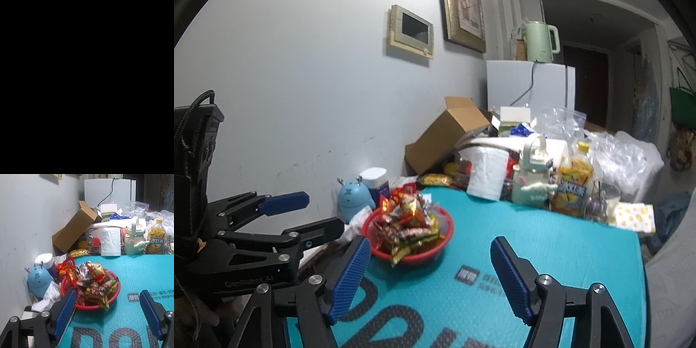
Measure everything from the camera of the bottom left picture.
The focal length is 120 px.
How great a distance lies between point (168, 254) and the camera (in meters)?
0.50

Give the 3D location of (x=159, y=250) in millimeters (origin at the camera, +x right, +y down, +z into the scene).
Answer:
(358, -54, 494)

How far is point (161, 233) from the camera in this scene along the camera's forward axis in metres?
0.45

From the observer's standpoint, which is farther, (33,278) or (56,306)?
(33,278)

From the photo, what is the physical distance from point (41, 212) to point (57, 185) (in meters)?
0.26

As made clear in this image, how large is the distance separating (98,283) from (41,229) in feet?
1.13

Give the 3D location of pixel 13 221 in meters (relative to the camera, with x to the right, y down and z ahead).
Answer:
(-0.226, -0.114, 0.285)

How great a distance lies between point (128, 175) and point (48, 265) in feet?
12.88

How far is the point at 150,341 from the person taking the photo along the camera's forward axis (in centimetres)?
20.7

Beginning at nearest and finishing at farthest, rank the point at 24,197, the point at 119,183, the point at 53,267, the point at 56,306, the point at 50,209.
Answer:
the point at 56,306, the point at 24,197, the point at 53,267, the point at 50,209, the point at 119,183

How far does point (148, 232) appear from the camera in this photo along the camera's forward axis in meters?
0.49

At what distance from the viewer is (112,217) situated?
682 millimetres

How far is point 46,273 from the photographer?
0.36 metres

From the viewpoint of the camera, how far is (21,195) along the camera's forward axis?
296 mm

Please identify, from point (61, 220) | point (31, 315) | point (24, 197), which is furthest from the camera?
point (61, 220)

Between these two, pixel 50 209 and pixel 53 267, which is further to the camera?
pixel 50 209

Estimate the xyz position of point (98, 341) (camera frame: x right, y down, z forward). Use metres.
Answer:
(0.020, 0.201, 0.239)

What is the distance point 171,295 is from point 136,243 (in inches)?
10.83

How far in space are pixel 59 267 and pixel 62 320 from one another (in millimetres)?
410

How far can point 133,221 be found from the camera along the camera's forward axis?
0.45 m

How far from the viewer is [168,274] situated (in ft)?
1.27

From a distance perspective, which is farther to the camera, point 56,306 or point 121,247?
point 121,247

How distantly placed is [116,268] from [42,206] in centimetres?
42.1
